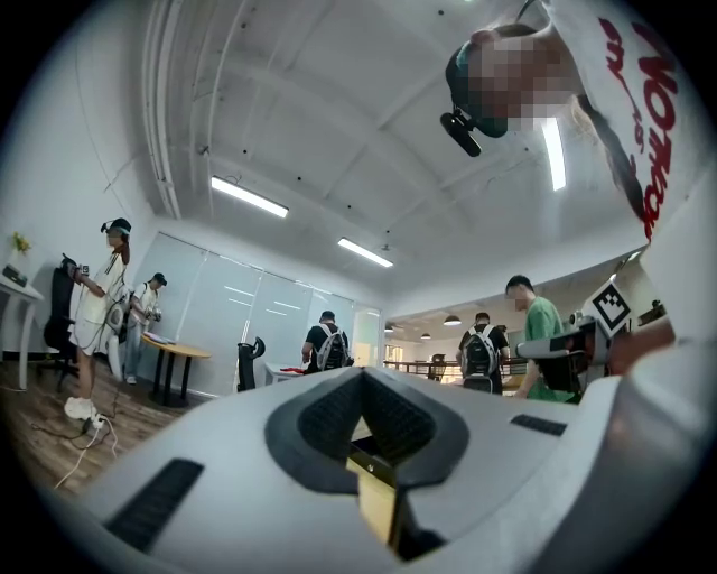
(1) Which sits closer to the camera, point x=264, y=299 or point x=440, y=139, in this frame?
Solution: Point x=440, y=139
(2) point x=422, y=297 further than 260 centimetres from cam
Reply YES or NO.
Solution: YES
(3) Quick one: point x=500, y=183 nearer the lens than point x=275, y=235? Reply YES or NO.
Solution: YES
